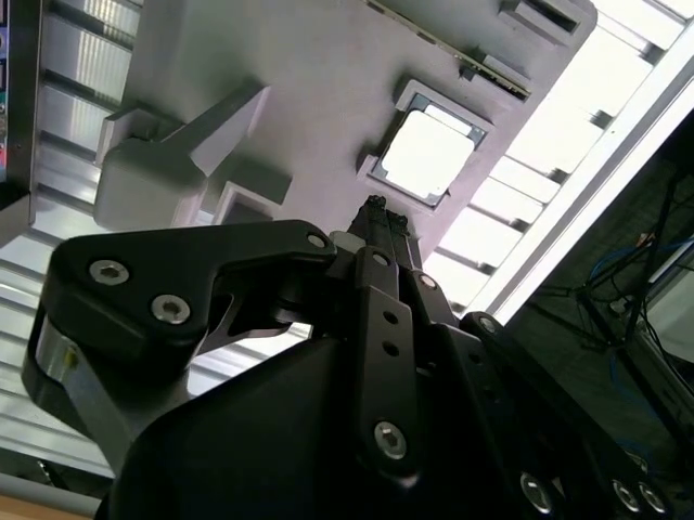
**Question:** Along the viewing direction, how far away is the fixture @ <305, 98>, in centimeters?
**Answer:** roughly 24.9 cm

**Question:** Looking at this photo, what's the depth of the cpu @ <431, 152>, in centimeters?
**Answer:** roughly 24.7 cm

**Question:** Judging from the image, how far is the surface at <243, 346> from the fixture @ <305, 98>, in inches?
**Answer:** roughly 8.4 in

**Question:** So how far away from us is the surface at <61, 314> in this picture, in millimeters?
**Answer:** roughly 70 mm

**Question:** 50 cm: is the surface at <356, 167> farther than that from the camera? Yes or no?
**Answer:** no

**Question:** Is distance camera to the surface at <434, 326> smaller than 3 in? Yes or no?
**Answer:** no

